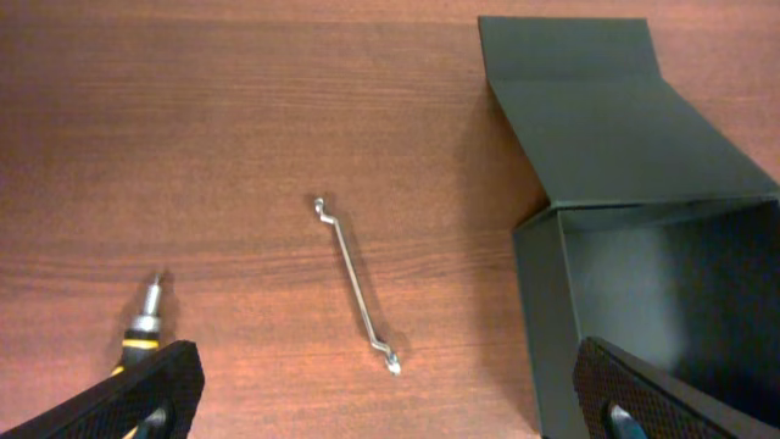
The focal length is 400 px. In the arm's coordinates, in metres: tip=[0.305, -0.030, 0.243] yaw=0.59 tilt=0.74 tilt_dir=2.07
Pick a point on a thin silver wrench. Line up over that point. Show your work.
Thin silver wrench: pixel (391, 359)
Going straight down, the gripper lands at: (363, 340)
Offset right in the image ~ 0.023 m
Offset up in the image ~ -0.014 m
Image right, in the arm's axes = (cos(yaw), sin(yaw)) = (cos(0.59), sin(0.59)) = (0.831, 0.556)
Image up, in the arm's axes = (-sin(yaw), cos(yaw)) = (-0.556, 0.831)
Move = offset right * image right + offset up * image up = 0.023 * (0.831, 0.556) + (-0.014) * (-0.556, 0.831) = (0.027, 0.001) m
Target = tip + move = (0.305, -0.030) + (0.027, 0.001) = (0.332, -0.029) m
Distance to move = sqrt(0.027**2 + 0.001**2) = 0.027 m
Lined up before moving (within 0.02 m)? 0.027 >= 0.02, so no
